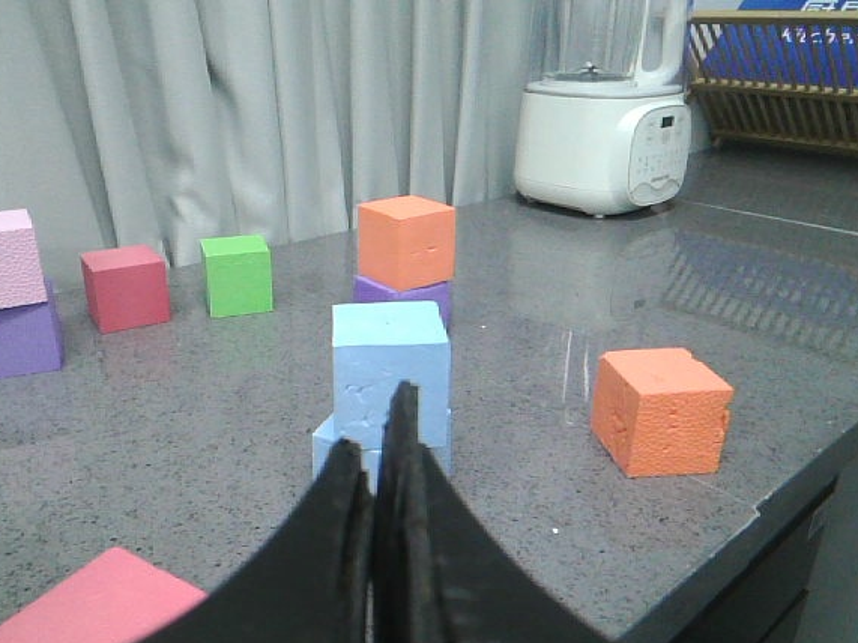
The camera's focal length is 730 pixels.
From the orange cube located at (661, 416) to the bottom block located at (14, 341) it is 47.9 centimeters.
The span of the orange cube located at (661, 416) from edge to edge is 8.6 centimeters.
